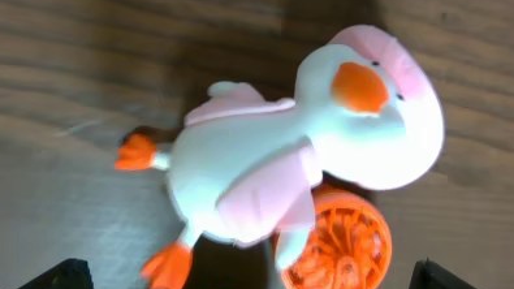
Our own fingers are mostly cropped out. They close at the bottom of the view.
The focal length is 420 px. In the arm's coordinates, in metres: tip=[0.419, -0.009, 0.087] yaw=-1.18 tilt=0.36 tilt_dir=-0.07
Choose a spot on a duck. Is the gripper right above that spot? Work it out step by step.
Duck: pixel (279, 154)
Where the gripper would land: (216, 214)
Gap right in the image ~ 0.021 m
Gap up in the image ~ 0.020 m
Image right, in the arm's axes = (cos(yaw), sin(yaw)) = (cos(-1.18), sin(-1.18)) = (0.381, -0.925)
Image up, in the arm's axes = (-sin(yaw), cos(yaw)) = (0.925, 0.381)
Move = gap right * image right + gap up * image up = 0.021 * (0.381, -0.925) + 0.020 * (0.925, 0.381) = (0.027, -0.012) m
Goal = tip + move = (0.419, -0.009) + (0.027, -0.012) = (0.446, -0.021) m
Distance to move = sqrt(0.027**2 + (-0.012)**2) = 0.030 m
Lined up (within 0.02 m)? 0.030 >= 0.02, so no
